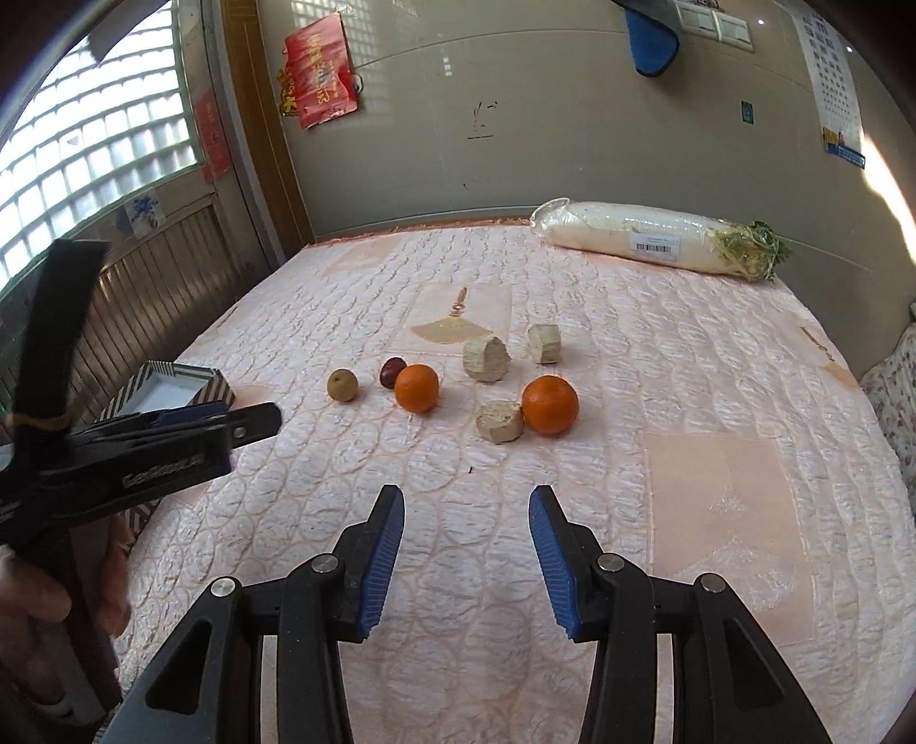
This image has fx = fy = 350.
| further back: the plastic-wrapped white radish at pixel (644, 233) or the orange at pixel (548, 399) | The plastic-wrapped white radish |
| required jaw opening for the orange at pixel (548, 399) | 0.033 meters |
